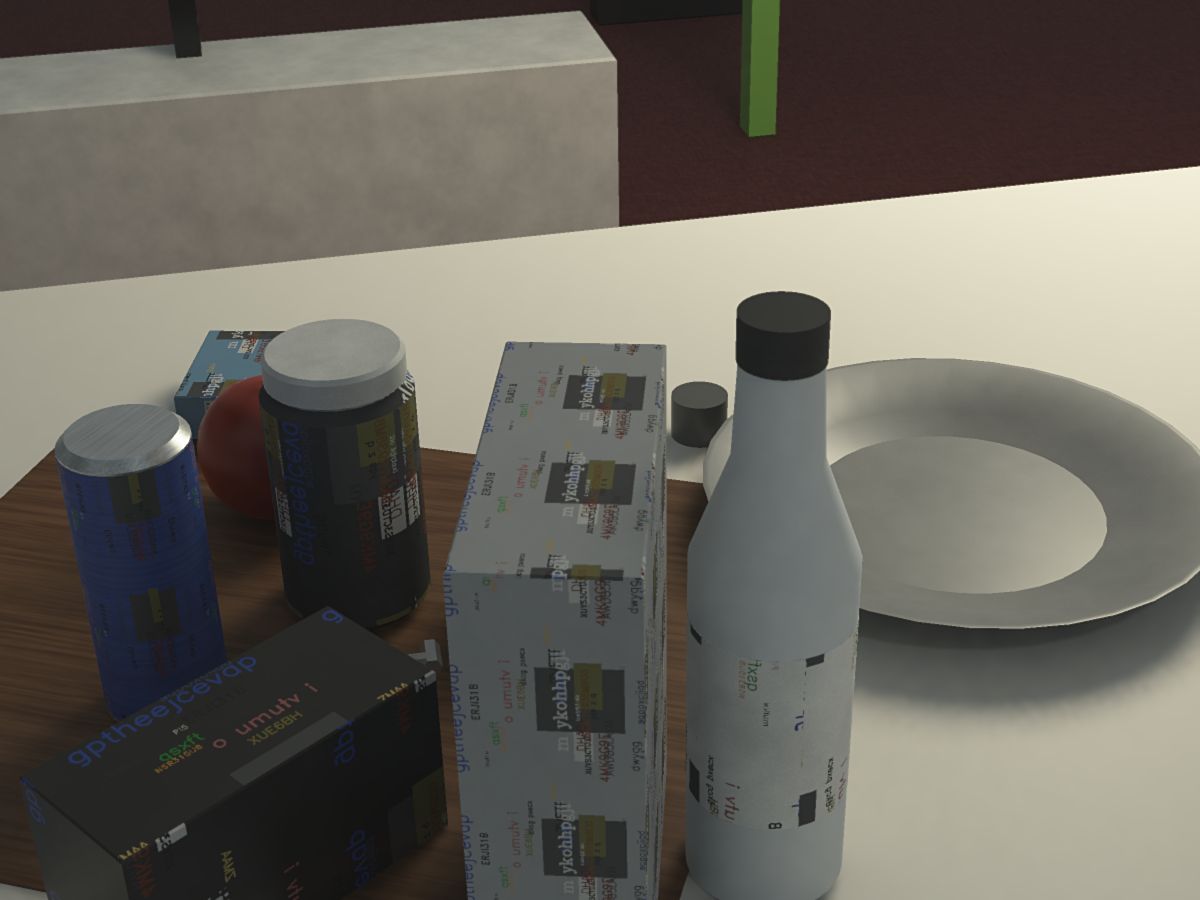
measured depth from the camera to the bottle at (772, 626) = 58.7 cm
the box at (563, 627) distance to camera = 50.6 cm
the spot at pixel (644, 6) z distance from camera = 373.2 cm
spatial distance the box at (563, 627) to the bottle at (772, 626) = 10.6 cm
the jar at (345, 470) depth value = 75.7 cm
